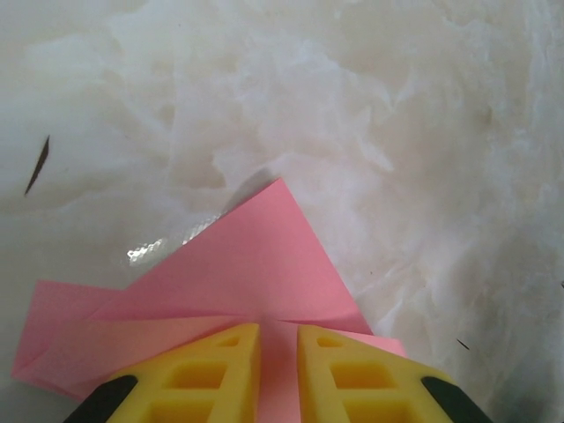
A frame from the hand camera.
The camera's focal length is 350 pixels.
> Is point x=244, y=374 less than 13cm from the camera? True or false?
true
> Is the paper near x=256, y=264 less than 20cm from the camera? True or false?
true
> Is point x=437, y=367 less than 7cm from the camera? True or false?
false
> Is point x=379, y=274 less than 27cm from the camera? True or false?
true
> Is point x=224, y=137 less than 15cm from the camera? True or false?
true
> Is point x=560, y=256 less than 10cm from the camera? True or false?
false
